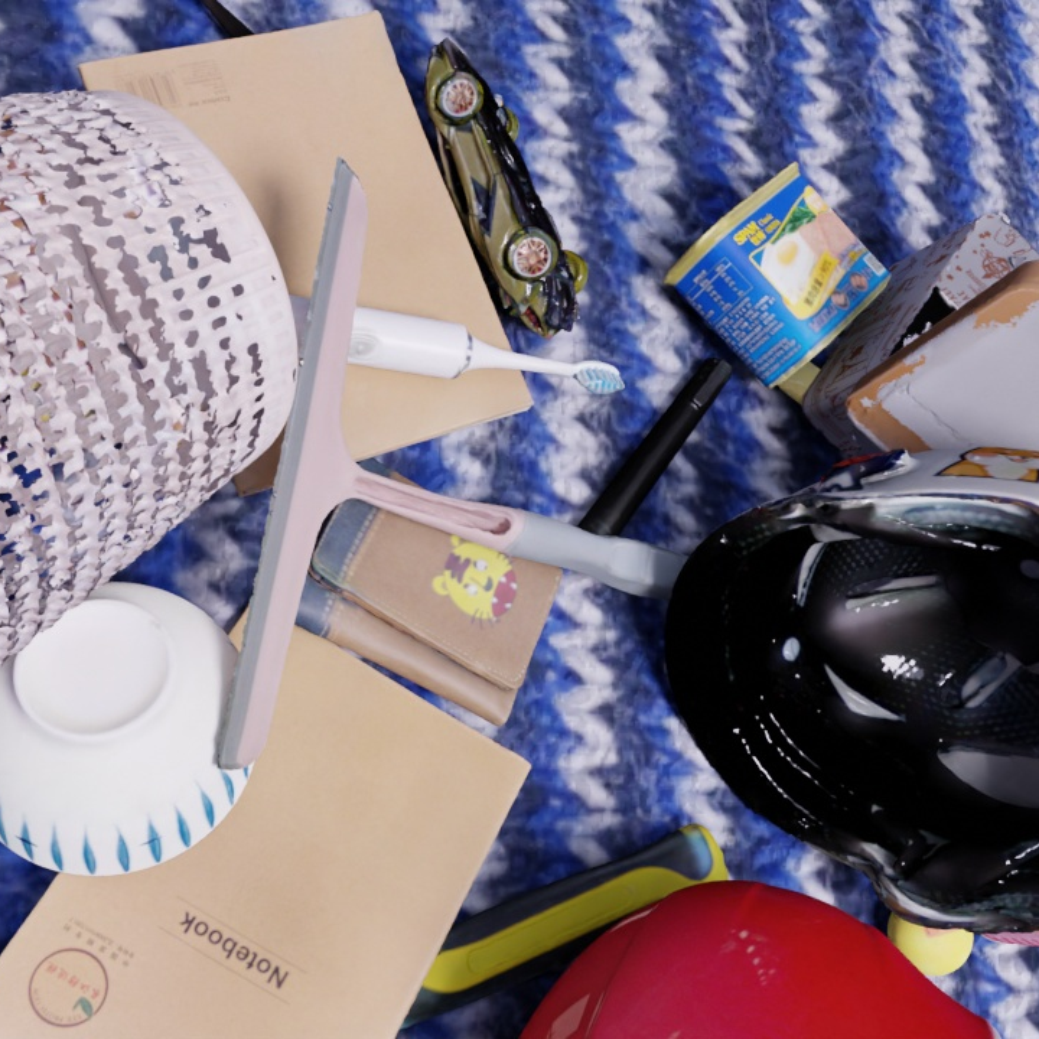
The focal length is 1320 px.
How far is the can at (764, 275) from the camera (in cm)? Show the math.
Edge pixels: (718, 336), (839, 217)
Actual span ≈ 9.0 cm
Span in pixels = √((839 − 718)² + (336 − 217)²) = 170 px
Distance from the camera = focal length × actual span ÷ span in pixels = 1320 × 9.0 ÷ 170 = 69.9 cm
